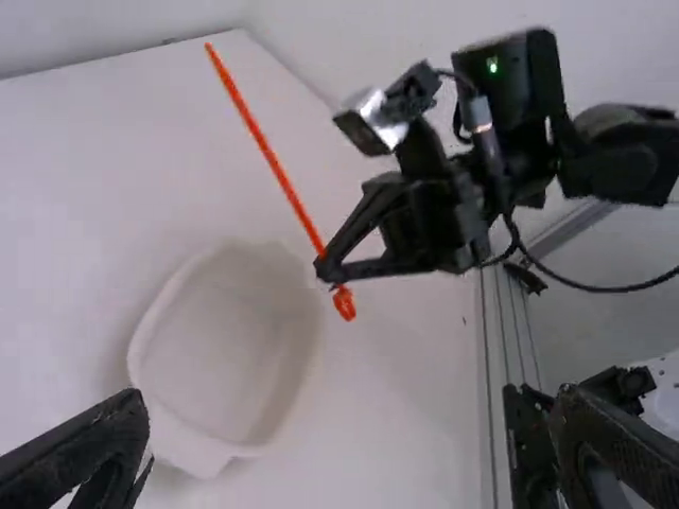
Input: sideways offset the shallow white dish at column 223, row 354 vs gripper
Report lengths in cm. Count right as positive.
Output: -11.3
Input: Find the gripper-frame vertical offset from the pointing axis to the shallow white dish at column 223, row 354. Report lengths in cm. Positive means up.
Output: -16.8
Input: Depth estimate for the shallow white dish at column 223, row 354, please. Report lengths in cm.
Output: 37.1
